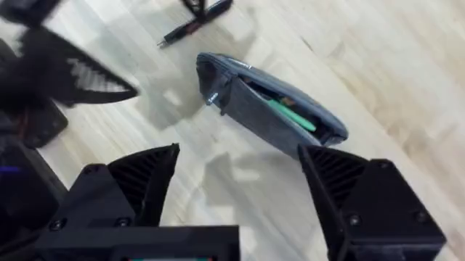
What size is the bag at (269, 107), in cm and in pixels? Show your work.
True size ~ 22.8 cm
Edge pixels: (197, 64), (331, 144)
Apparent size = sqrt((331 - 197)**2 + (144 - 64)**2) = 156 px
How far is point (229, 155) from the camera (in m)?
0.428
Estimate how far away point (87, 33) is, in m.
0.453
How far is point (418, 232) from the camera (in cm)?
10.1
